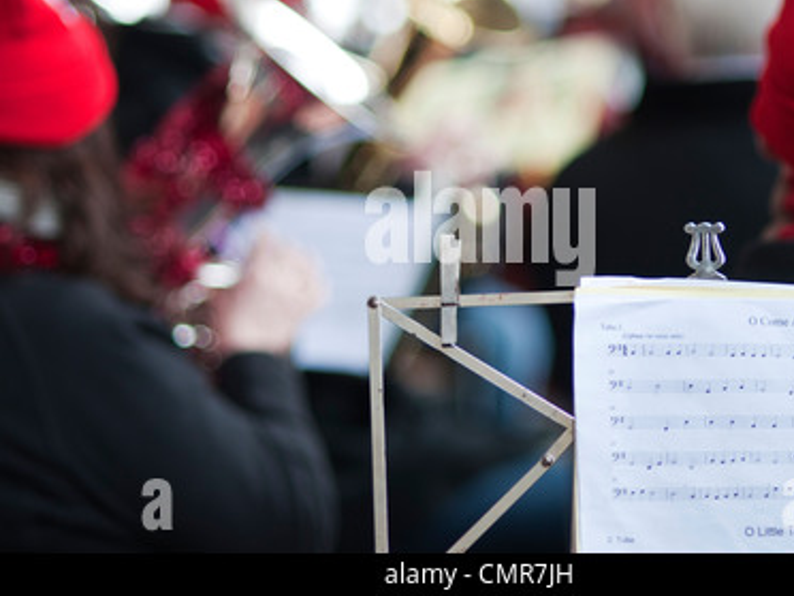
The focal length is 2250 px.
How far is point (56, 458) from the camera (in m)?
1.737
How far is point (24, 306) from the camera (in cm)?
175.3
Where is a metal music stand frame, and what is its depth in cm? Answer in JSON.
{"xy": [564, 441], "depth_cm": 135.0}
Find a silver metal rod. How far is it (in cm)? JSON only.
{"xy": [479, 366], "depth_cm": 137.2}
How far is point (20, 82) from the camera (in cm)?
179.0
